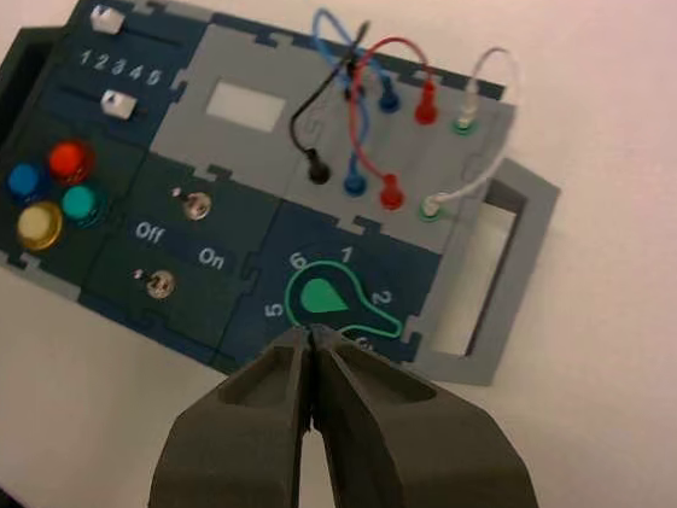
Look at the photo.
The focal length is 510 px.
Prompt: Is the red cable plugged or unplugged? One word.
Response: Plugged

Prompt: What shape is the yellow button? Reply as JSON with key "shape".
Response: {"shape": "round"}

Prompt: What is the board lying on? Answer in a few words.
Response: a plain, pale surface

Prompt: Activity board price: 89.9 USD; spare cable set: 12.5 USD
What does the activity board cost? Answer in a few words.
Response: 89.9 USD

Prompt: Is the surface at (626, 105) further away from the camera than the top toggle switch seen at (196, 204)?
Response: Yes

